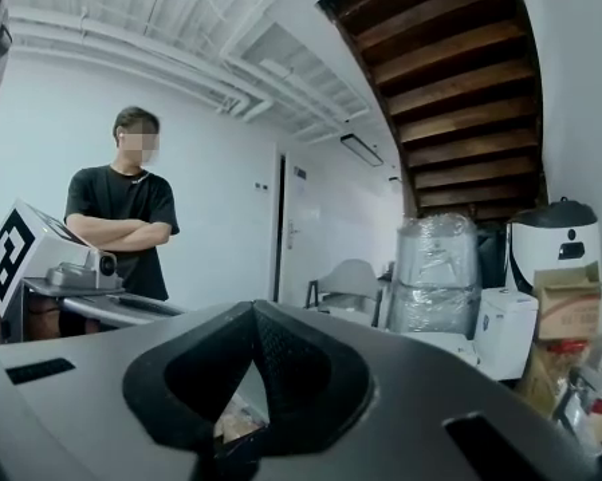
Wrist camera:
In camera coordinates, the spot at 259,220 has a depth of 7.2 ft.
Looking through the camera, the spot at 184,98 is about 4.5 ft away.
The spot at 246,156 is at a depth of 6.5 ft.
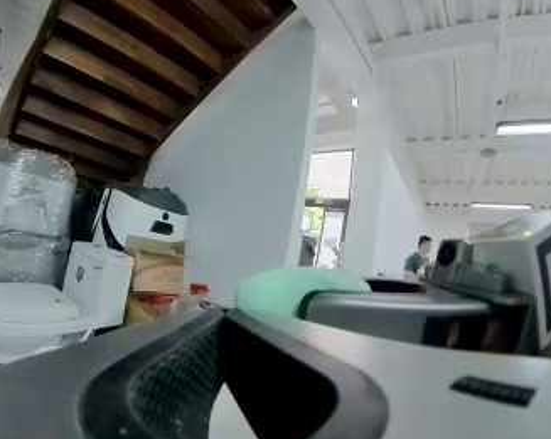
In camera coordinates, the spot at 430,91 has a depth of 7.3 ft.
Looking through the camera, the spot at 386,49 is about 5.6 ft away.
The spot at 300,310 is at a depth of 0.5 ft.
